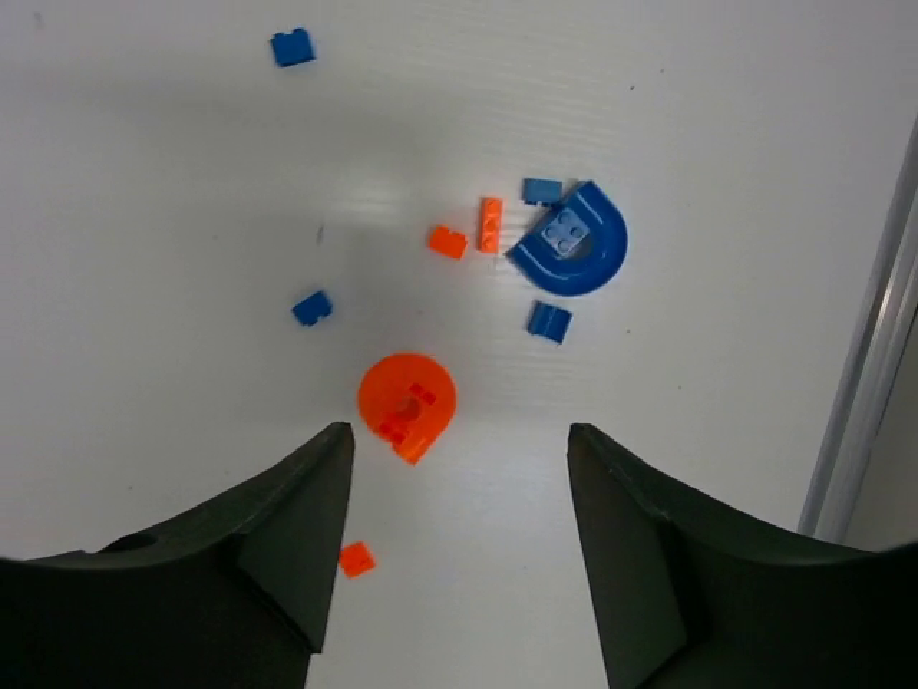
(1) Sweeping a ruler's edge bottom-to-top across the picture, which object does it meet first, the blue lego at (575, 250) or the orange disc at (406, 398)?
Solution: the orange disc
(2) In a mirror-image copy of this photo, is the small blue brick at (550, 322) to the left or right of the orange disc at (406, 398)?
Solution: left
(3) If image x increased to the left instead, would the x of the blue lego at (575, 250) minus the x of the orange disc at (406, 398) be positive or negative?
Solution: negative
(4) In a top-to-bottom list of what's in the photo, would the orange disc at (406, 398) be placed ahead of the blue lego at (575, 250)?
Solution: no
